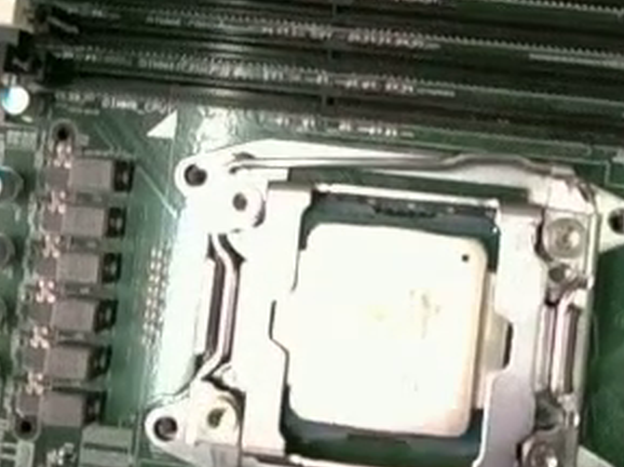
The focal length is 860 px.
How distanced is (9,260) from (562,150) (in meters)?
0.126

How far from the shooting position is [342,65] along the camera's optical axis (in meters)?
0.188

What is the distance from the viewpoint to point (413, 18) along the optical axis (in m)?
0.184

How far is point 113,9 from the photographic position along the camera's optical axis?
195mm

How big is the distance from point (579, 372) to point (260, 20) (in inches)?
4.07

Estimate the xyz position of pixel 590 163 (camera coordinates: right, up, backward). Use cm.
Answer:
(6.1, 1.5, -18.1)

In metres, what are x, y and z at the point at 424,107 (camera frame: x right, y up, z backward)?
(0.025, 0.028, -0.185)

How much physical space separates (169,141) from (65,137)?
2.4 cm

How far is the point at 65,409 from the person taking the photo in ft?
0.632

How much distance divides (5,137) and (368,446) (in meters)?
0.107

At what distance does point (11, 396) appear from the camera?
0.202 m

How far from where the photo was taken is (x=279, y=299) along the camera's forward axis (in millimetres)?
185

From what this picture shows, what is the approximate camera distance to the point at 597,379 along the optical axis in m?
0.182

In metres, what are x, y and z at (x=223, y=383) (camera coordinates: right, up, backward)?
(-0.019, -0.032, -0.190)

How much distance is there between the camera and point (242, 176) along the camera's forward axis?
0.622 ft

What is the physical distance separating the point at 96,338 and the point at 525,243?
9.7cm

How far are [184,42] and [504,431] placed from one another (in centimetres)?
11.0

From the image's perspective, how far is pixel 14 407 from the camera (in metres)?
0.201
